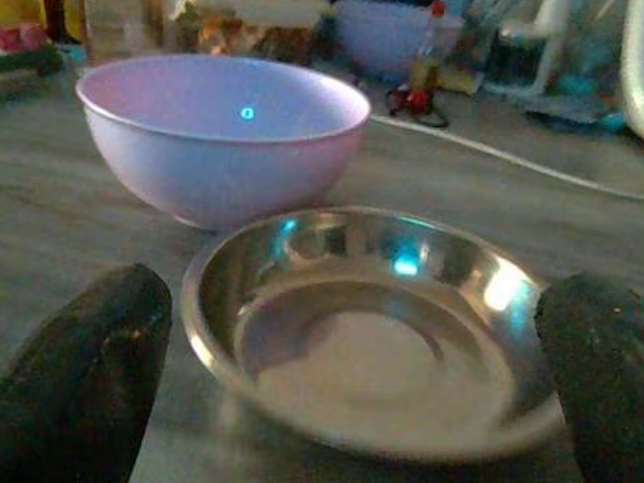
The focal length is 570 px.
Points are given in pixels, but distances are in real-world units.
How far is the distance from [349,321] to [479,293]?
56mm

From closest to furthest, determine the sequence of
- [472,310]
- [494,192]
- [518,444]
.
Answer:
[518,444] → [472,310] → [494,192]

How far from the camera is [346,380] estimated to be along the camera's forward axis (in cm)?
20.3

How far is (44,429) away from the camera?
6.0cm

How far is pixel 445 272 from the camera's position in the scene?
0.250 m

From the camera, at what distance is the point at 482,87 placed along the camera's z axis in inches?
25.99

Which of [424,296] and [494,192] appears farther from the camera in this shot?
[494,192]

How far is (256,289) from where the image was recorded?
23.8 centimetres

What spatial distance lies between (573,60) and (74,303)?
2.193 feet

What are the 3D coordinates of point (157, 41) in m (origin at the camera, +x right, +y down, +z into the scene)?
(-0.156, -0.190, 0.541)

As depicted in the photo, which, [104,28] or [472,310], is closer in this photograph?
[472,310]

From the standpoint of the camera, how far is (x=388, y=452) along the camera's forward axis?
15.5cm

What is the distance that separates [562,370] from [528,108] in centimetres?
58.5

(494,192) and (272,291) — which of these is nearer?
(272,291)

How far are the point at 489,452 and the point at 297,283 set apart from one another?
0.114m

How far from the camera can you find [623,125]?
57.7cm

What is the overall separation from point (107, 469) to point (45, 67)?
1.775ft

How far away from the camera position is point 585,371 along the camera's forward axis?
3.28 inches

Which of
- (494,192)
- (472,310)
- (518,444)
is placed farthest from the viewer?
(494,192)

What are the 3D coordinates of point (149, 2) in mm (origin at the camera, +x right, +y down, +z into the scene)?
(-158, -218, 521)

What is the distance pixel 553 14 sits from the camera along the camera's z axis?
2.018ft

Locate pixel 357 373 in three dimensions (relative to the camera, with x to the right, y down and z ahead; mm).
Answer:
(13, 48, 207)

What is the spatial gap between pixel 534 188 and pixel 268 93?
20.5 cm
